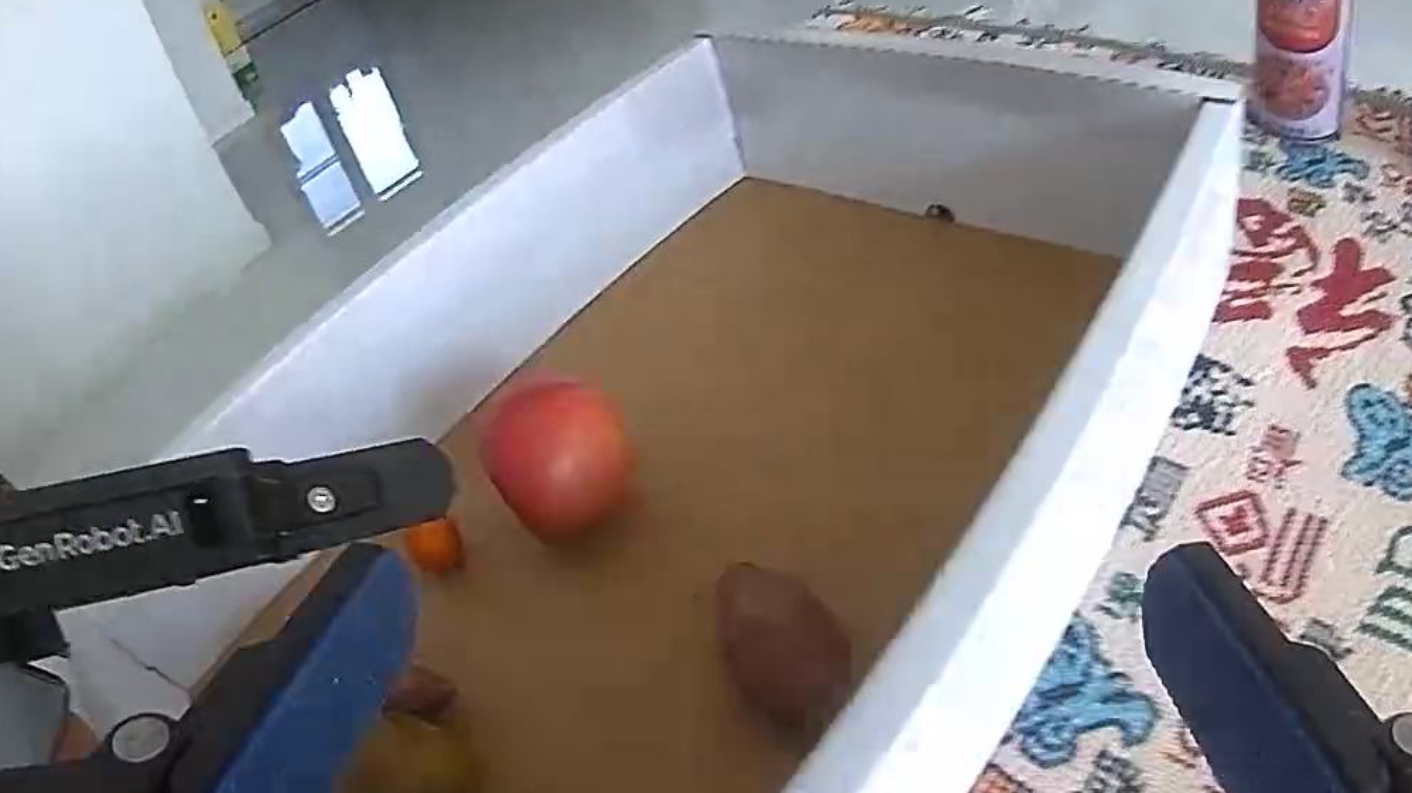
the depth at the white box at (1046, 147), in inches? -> 15.7
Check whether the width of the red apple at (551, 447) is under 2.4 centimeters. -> no
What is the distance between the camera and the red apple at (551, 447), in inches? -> 12.6
